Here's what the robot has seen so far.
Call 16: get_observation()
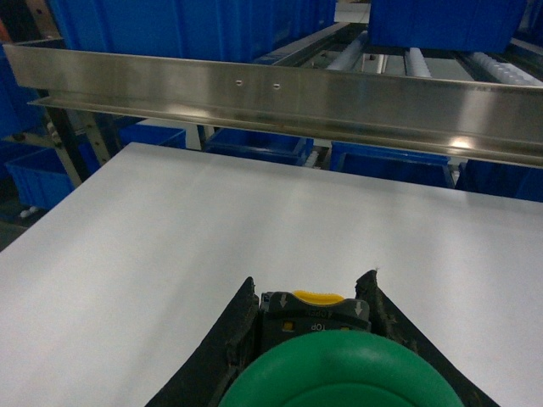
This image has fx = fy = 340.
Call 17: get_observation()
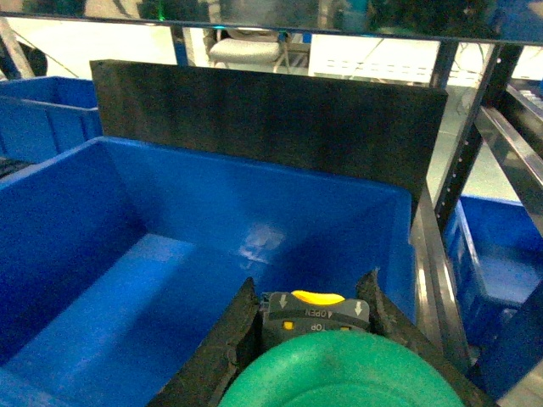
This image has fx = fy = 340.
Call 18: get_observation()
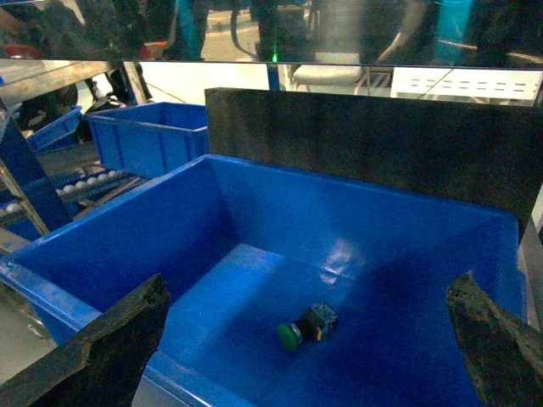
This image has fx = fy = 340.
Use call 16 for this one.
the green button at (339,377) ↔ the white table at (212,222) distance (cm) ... 44.7
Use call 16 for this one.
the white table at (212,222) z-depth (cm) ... 49.4
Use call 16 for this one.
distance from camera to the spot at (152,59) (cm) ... 49.5
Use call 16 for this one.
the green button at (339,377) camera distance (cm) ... 6.0
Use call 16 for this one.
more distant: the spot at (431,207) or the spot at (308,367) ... spot at (431,207)
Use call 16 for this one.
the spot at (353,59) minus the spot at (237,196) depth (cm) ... 20.4
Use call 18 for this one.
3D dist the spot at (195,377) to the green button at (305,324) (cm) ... 23.2
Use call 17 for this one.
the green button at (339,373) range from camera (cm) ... 6.1
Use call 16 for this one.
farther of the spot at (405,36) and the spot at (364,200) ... spot at (405,36)
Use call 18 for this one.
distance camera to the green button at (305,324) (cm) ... 43.5
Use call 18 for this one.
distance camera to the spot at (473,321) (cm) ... 8.7
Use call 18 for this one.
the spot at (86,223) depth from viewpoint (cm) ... 41.6
